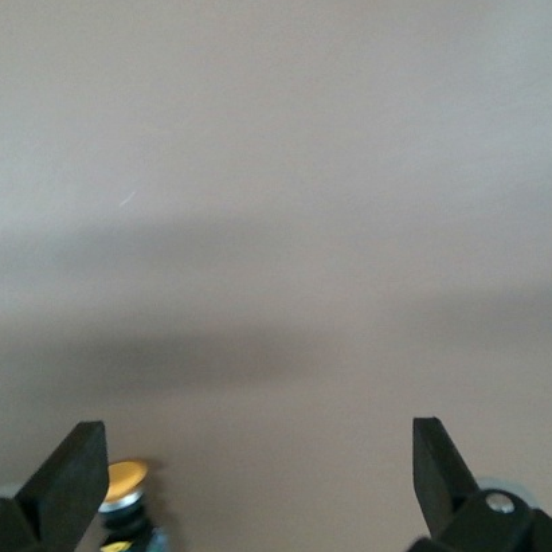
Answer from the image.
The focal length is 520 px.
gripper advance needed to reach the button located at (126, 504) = 16.0 centimeters
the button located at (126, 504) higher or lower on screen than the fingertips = lower
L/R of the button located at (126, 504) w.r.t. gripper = left
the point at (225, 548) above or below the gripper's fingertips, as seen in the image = below
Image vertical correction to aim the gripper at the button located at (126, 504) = down
